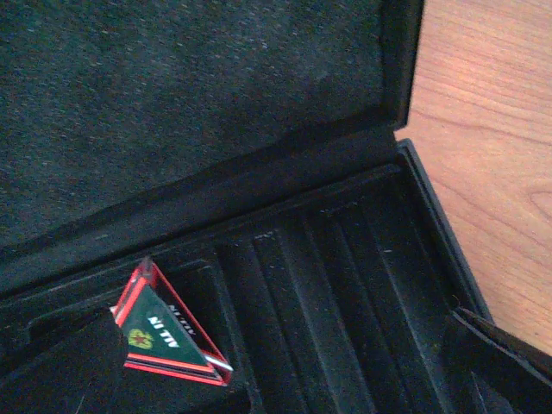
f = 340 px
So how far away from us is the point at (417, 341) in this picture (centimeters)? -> approx. 15.1 centimeters
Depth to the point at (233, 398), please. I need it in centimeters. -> approx. 15.7 centimeters
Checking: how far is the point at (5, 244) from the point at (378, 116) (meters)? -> approx. 0.169 meters
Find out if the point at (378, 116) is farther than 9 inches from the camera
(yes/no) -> no
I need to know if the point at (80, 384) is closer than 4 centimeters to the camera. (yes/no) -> no
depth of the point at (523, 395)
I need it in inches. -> approx. 2.4 inches
